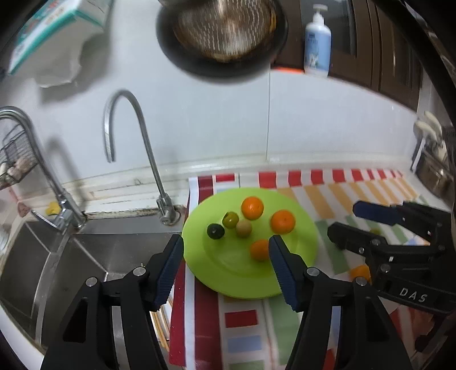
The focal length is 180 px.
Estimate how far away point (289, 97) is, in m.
0.299
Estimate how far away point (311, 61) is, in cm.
25.7
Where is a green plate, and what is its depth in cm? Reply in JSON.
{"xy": [222, 263], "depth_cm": 24.1}
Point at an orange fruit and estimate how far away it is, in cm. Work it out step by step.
Location: (252, 207)
Edge pixels: (244, 199), (260, 216)
Apparent span = sqrt((260 - 244)^2 + (216 - 199)^2) = 23 px
Real span ≈ 3.9 cm
Depth = focal length * real span / apparent span = 180 * 3.9 / 23 = 30.5 cm
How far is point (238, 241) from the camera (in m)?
0.274
